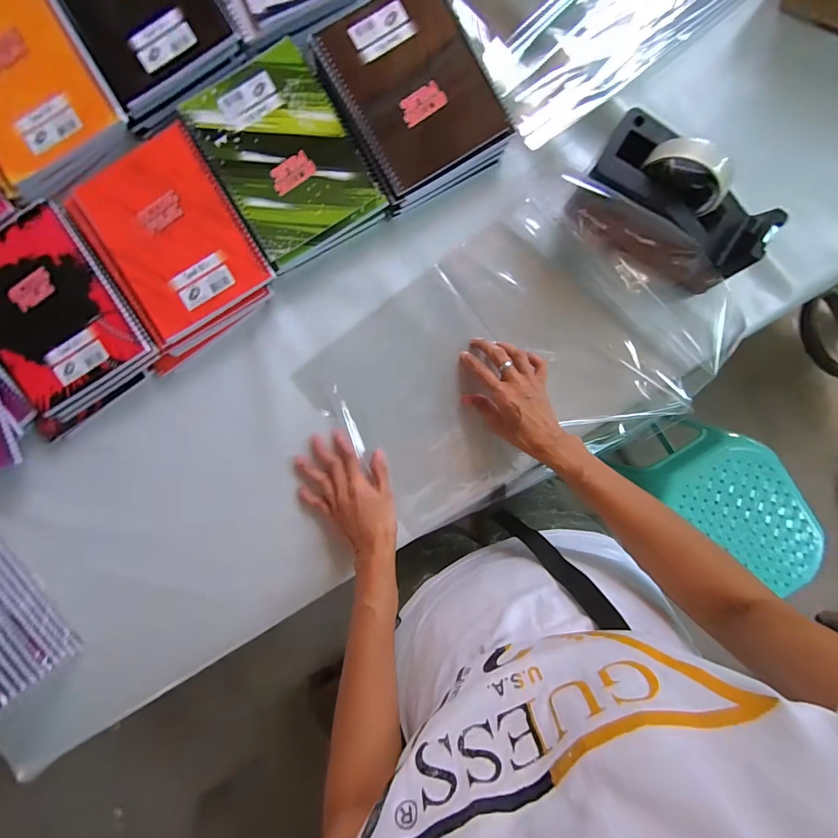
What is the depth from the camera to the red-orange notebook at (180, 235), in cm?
43.6
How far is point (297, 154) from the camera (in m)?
0.43
